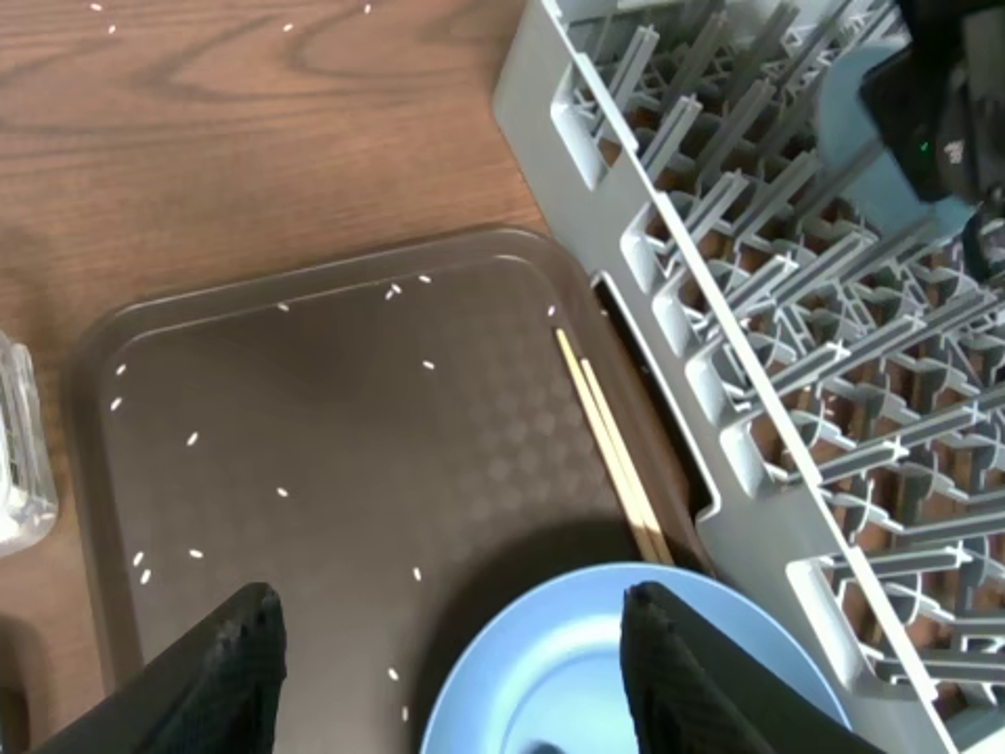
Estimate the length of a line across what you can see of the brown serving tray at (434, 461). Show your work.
Actual span ≈ 31.2 cm
Opposite edges: (88, 567), (664, 441)
Span in the image = √((664 − 88)² + (567 − 441)²) = 590 px
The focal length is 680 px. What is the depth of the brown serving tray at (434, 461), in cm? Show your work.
Distance from the camera = focal length × actual span ÷ span in the image = 680 × 31.2 ÷ 590 = 36.0 cm
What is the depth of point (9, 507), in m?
0.290
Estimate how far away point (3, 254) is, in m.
0.382
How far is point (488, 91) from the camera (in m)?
0.478
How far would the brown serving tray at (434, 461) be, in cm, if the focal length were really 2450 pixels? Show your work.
Distance from the camera = focal length × actual span ÷ span in the image = 2450 × 31.2 ÷ 590 = 129.6 cm
